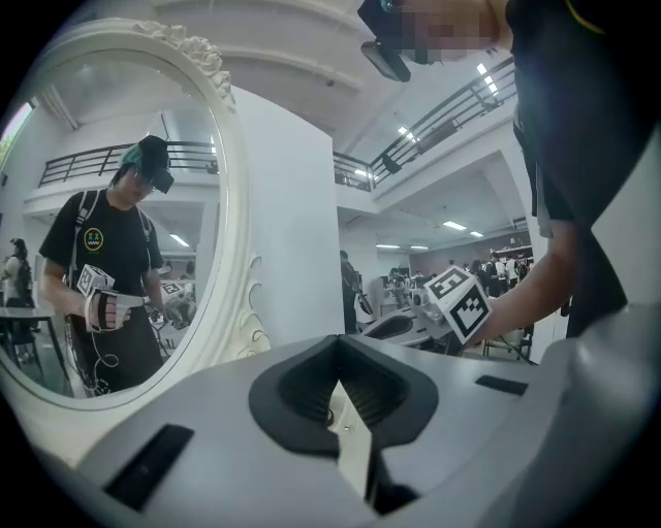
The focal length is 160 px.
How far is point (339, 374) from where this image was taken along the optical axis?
3.95 inches

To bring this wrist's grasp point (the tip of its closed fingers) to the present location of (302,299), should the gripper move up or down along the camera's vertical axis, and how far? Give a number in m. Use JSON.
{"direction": "down", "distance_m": 0.109}

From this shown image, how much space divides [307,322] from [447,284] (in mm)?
578

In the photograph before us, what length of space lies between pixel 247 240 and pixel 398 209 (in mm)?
3701

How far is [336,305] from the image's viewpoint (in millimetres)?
752

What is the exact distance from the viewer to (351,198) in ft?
9.914

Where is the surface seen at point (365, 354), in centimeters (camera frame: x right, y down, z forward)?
(1.8, 5.2, 7.9)

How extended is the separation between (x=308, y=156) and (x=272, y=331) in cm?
90.5

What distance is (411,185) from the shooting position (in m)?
2.690

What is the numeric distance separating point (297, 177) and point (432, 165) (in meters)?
2.848

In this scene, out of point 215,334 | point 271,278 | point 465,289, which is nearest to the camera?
point 465,289

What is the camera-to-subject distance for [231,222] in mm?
297

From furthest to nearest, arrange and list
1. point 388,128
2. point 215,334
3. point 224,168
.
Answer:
1. point 388,128
2. point 224,168
3. point 215,334

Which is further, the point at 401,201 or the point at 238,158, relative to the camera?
the point at 401,201

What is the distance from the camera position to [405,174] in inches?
105.92

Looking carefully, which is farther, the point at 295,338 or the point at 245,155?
the point at 295,338

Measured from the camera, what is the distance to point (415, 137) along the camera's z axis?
249.9 cm

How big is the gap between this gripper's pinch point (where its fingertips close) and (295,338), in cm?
58.6

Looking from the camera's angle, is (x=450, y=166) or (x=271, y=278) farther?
(x=450, y=166)

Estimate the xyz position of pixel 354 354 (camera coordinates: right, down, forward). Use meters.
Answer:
(0.014, 0.057, 0.088)

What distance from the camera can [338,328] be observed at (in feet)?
2.425

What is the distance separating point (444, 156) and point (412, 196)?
969 mm

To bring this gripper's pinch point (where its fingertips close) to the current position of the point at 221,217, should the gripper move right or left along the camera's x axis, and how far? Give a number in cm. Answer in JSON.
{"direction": "left", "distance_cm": 25.5}

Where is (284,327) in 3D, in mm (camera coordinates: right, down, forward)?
(-193, 265, 589)

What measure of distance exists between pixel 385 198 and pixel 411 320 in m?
3.466

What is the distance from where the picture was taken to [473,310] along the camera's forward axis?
162 millimetres

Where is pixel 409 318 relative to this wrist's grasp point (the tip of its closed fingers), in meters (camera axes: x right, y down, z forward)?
(0.122, 0.041, 0.129)
